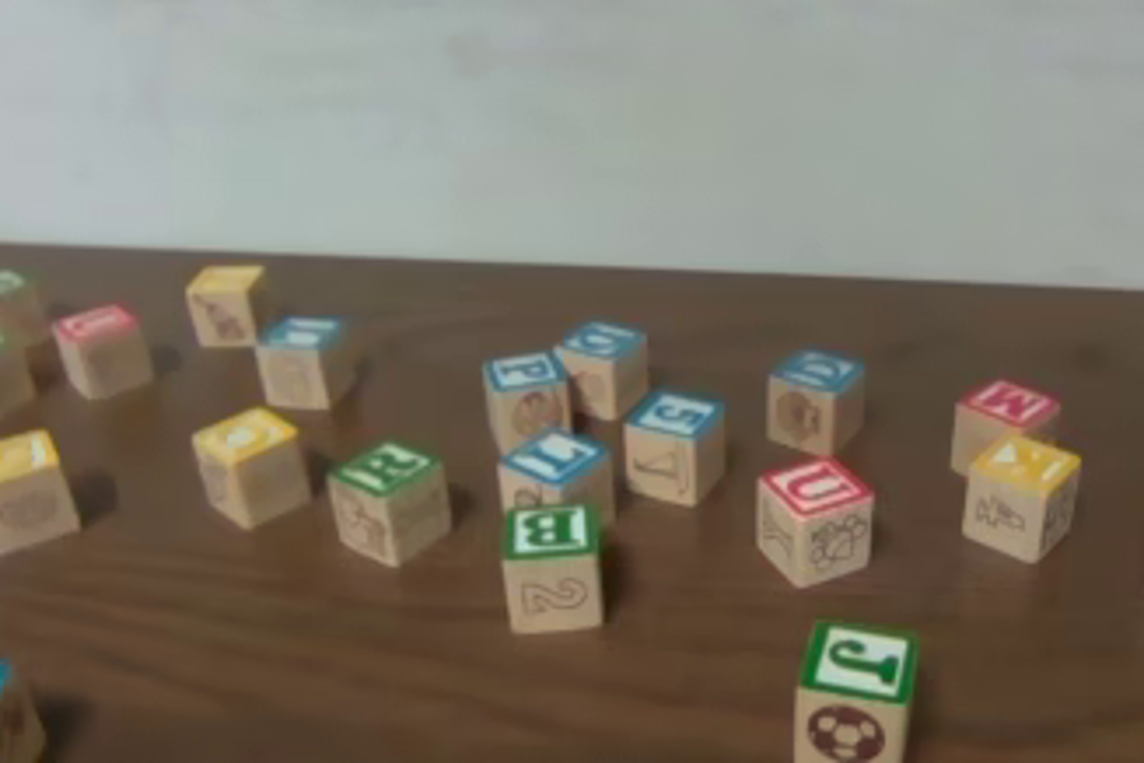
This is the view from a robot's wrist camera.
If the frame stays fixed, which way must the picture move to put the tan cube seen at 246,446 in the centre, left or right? right
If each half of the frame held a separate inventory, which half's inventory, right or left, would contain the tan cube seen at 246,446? left
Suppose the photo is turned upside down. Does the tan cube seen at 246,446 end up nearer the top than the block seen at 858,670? no
